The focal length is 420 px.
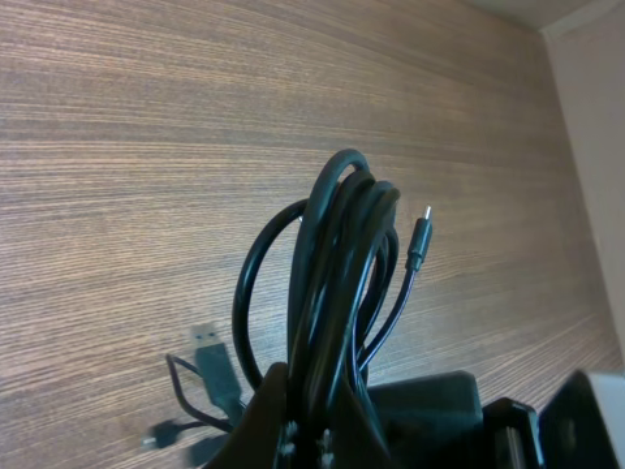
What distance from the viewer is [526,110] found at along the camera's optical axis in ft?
2.240

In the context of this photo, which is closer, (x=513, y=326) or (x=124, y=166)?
(x=124, y=166)

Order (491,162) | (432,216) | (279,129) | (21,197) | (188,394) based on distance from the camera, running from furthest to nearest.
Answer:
(491,162) > (432,216) > (279,129) > (188,394) > (21,197)

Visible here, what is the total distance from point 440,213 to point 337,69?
20.2 cm

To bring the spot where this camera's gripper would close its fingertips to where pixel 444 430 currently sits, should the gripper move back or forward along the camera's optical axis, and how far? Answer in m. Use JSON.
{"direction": "forward", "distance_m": 0.069}

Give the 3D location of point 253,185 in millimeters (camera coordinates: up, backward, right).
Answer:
(41, -358, -50)

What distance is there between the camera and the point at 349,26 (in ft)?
1.530

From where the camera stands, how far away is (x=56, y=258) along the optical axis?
26.3 cm

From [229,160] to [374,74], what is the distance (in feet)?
0.727

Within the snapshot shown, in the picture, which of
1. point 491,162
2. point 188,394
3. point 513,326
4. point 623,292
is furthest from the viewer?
point 623,292

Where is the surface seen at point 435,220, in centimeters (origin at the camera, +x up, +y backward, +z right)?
(1.6, -49.3, 14.3)

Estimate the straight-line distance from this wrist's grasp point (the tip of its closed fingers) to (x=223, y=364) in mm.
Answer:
237

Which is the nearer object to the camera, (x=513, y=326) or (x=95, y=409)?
(x=95, y=409)

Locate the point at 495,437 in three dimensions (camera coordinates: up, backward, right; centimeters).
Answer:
(-8.1, -16.7, 7.3)

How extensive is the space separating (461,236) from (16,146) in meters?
0.452

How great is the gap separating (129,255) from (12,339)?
0.271 ft

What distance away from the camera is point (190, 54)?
13.59 inches

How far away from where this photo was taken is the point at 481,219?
548mm

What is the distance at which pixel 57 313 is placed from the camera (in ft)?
0.849

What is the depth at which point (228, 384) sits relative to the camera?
1.030ft

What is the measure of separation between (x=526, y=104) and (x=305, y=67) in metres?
0.450

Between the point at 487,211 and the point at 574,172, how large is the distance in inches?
12.26

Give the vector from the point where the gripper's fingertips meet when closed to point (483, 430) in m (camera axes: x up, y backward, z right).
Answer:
(-0.046, -0.076, 0.072)

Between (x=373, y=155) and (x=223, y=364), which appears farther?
(x=373, y=155)

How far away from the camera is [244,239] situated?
0.344 m

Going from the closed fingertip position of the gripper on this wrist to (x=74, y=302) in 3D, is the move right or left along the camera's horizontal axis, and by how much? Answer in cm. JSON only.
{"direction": "left", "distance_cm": 14.9}

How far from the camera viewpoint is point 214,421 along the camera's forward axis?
303 millimetres
